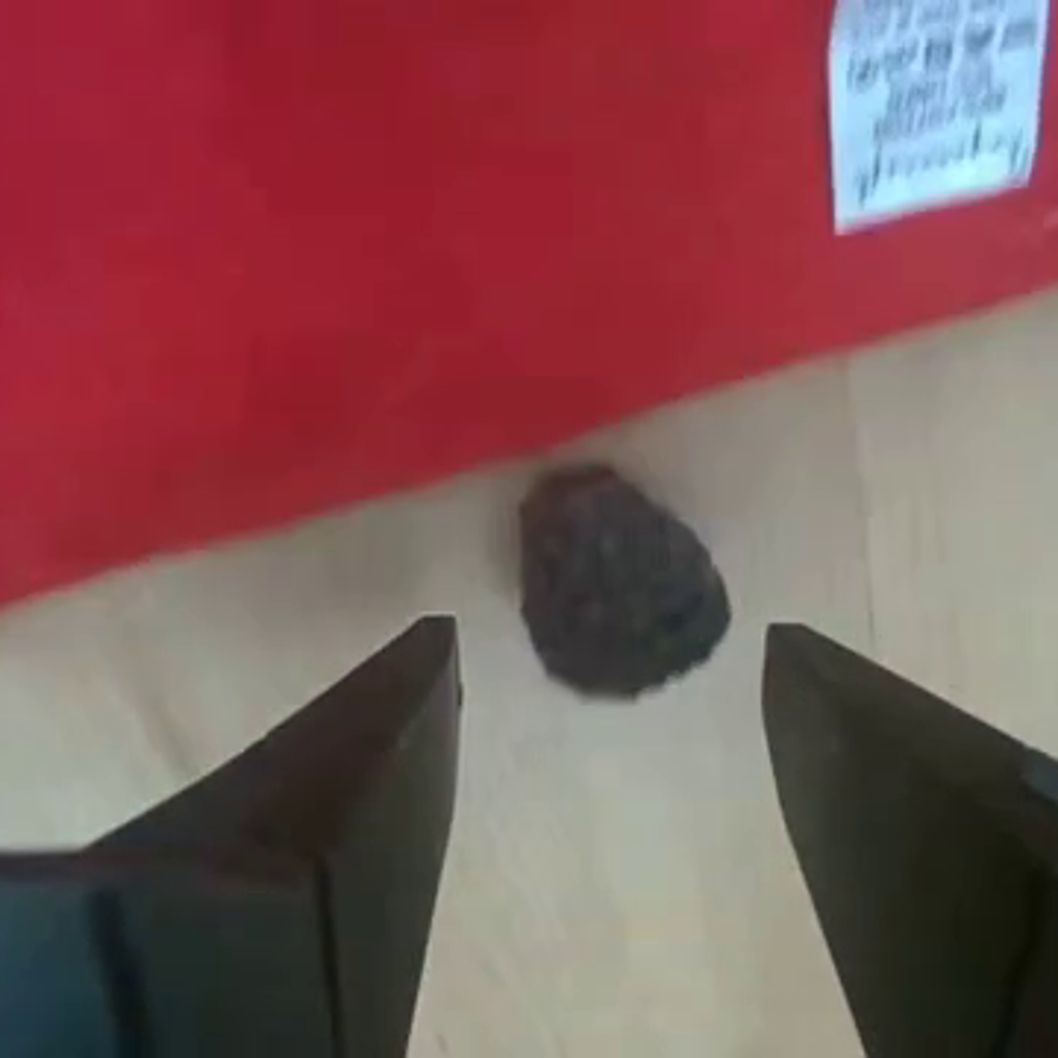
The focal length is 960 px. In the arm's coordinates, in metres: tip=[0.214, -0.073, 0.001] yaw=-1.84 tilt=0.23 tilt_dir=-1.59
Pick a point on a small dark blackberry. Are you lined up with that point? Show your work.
Small dark blackberry: pixel (627, 598)
Spot straight below the gripper: (604, 676)
Gap right in the picture ≈ 0.002 m
Gap up in the picture ≈ 0.010 m
Picture right, in the arm's axes = (cos(yaw), sin(yaw)) = (cos(-1.84), sin(-1.84)) = (-0.266, -0.964)
Picture up, in the arm's axes = (-sin(yaw), cos(yaw)) = (0.964, -0.266)
Move = gap right × picture right + gap up × picture up = 0.002 × (-0.266, -0.964) + 0.010 × (0.964, -0.266) = (0.009, -0.005) m
Target = tip + move = (0.214, -0.073) + (0.009, -0.005) = (0.223, -0.078) m
Length of the move = √(0.009² + (-0.005)²) = 0.010 m
Lined up (within 0.02 m)? 0.010 < 0.02, so yes
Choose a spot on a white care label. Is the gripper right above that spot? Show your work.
White care label: pixel (933, 60)
Spot straight below the gripper: (604, 676)
Gap right in the picture ≈ 0.037 m
Gap up in the picture ≈ 0.068 m
Picture right, in the arm's axes = (cos(yaw), sin(yaw)) = (cos(-1.84), sin(-1.84)) = (-0.266, -0.964)
Picture up, in the arm's axes = (-sin(yaw), cos(yaw)) = (0.964, -0.266)
Move = gap right × picture right + gap up × picture up = 0.037 × (-0.266, -0.964) + 0.068 × (0.964, -0.266) = (0.056, -0.054) m
Target = tip + move = (0.214, -0.073) + (0.056, -0.054) = (0.270, -0.127) m
Length of the move = √(0.056² + (-0.054)²) = 0.078 m
Lined up (within 0.02 m)? 0.078 ≥ 0.02, so no
